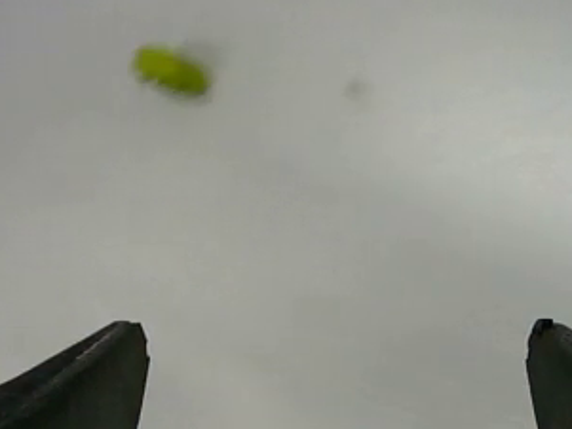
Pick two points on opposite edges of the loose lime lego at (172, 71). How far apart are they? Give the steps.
Actual size ≈ 5.6 cm
Edges: (133, 61), (212, 81)
Apparent size = sqrt((212 - 133)^2 + (81 - 61)^2) = 81 px
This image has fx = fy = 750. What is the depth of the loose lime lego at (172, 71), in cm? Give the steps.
Depth = focal length * actual size / apparent size = 750 * 5.6 / 81 = 51.9 cm
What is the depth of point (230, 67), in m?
0.511
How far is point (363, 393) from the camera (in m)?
0.403
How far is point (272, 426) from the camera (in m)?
0.433
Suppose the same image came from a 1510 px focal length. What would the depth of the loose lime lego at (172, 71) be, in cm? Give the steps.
Depth = focal length * actual size / apparent size = 1510 * 5.6 / 81 = 104.4 cm
